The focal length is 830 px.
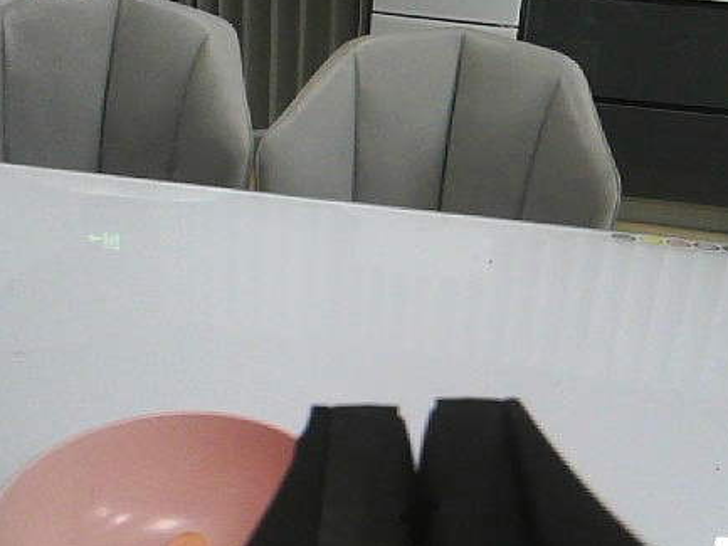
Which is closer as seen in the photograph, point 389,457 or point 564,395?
point 389,457

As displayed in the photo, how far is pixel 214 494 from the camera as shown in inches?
15.33

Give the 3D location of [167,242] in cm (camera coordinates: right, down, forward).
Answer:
(-17.7, -2.8, 75.2)

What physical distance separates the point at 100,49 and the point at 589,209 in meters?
0.737

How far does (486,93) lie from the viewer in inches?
45.01

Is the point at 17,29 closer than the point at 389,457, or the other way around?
the point at 389,457

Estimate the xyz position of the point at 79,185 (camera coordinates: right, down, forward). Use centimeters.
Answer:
(-29.9, -9.3, 88.8)

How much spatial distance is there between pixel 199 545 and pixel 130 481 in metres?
0.042

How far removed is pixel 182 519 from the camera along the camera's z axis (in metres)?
0.385

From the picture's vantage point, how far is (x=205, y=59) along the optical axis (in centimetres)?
116.0

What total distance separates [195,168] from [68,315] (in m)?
0.564

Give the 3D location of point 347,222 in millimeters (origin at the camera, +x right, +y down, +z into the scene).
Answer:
(-17, -51, 834)

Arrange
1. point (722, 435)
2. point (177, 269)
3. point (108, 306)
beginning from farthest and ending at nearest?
1. point (177, 269)
2. point (108, 306)
3. point (722, 435)

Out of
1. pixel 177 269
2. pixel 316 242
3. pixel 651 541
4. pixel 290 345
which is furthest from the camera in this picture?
pixel 316 242

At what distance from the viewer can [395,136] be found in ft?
3.812

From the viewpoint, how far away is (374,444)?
0.333 feet

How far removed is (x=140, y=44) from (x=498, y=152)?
0.538 metres

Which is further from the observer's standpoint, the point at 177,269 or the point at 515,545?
the point at 177,269

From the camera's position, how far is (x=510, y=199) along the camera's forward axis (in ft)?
3.697

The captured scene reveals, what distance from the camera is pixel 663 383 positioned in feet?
1.889

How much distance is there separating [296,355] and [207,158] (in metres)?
0.613

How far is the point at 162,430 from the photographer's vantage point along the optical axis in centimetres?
38.6

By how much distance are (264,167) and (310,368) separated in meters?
0.582
